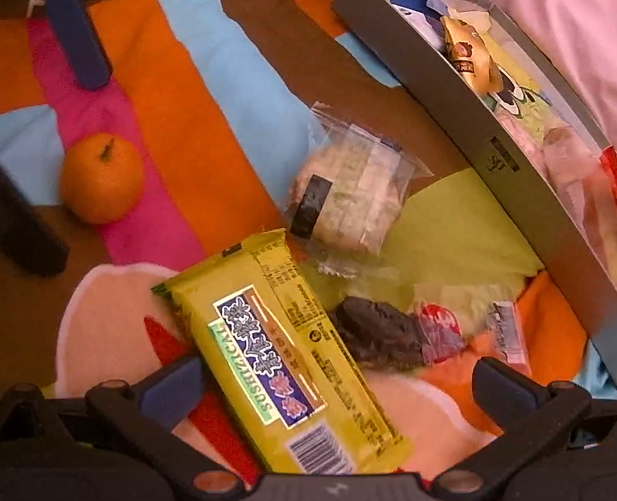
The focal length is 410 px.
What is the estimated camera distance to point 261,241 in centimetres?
16.2

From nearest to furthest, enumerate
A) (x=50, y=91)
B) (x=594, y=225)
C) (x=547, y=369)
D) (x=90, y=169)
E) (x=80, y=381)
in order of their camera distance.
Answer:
(x=80, y=381) < (x=90, y=169) < (x=50, y=91) < (x=547, y=369) < (x=594, y=225)

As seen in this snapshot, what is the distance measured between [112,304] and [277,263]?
64mm

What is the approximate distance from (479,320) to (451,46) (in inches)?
6.95

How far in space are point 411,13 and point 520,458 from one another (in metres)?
0.274

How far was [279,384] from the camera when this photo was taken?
0.462ft

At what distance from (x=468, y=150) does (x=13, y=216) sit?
230 mm

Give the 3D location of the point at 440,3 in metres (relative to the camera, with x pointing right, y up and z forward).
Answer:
(0.118, 0.230, 0.326)

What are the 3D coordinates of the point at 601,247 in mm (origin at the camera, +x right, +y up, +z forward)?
(175, 3, 206)

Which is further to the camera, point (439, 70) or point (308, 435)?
point (439, 70)

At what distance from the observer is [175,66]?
19.1cm

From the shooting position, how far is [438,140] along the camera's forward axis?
0.770 ft

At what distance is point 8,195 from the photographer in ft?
0.289

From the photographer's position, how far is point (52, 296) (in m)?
0.121

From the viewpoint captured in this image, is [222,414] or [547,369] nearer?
[222,414]

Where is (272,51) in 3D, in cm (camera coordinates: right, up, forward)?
(-2.3, 11.8, 22.7)

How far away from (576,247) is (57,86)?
0.929ft

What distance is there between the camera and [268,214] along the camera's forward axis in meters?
0.186

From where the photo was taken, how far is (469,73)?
0.239 metres

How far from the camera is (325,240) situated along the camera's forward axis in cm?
17.4

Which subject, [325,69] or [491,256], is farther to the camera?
[325,69]

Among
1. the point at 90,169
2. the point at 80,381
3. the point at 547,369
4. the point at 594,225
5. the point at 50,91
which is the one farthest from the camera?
the point at 594,225

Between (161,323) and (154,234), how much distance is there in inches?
1.53
